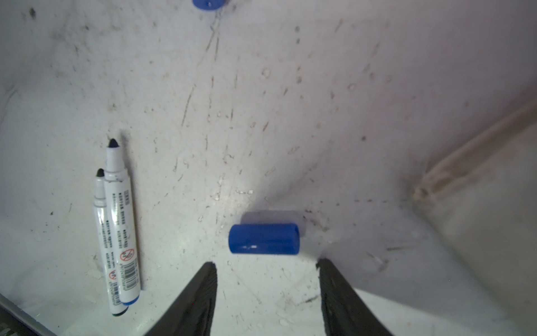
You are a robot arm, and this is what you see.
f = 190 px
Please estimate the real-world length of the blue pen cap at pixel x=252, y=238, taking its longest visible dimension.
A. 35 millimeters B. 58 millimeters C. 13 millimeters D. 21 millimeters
A.
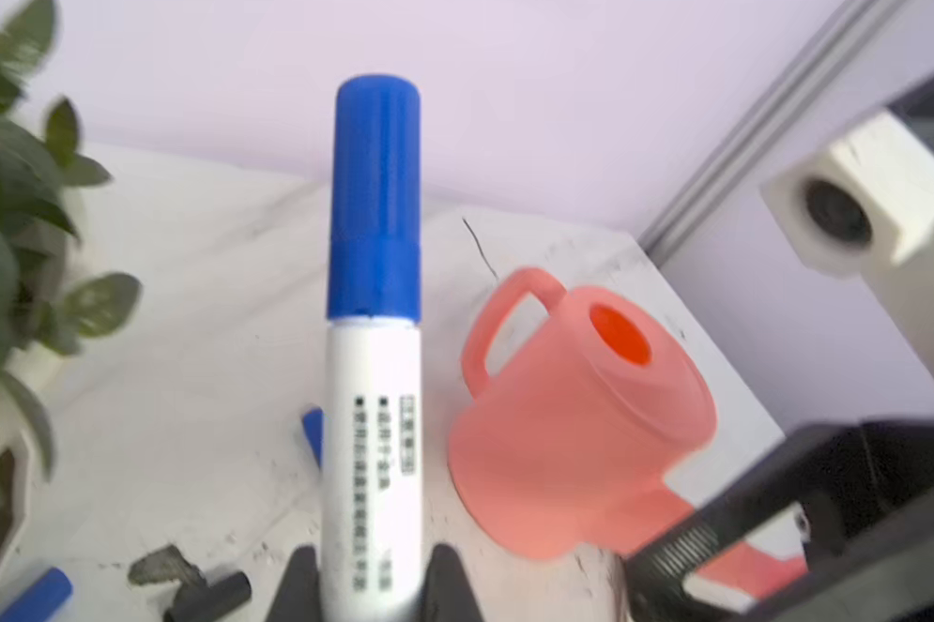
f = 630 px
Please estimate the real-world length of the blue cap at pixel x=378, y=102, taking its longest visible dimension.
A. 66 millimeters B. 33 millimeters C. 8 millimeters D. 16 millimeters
B.
